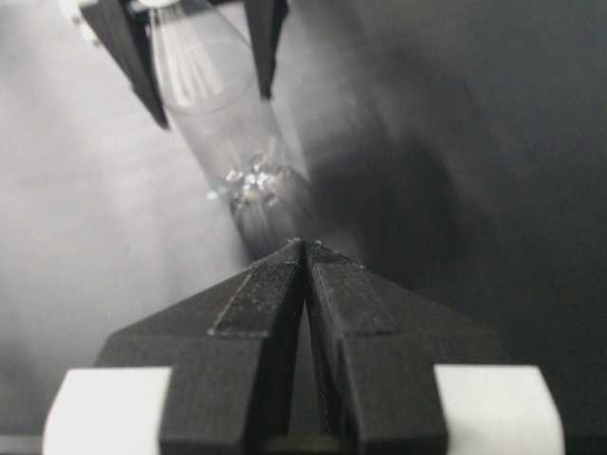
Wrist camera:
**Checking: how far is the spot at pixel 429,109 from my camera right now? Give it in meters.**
0.496 m

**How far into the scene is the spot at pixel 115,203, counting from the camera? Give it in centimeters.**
51.1 cm

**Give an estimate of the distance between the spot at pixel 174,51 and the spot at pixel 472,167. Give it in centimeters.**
23.2 cm

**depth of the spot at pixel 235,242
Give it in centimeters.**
46.8 cm

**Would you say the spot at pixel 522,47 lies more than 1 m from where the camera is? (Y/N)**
N

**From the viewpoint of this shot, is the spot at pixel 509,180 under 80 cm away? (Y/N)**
Y

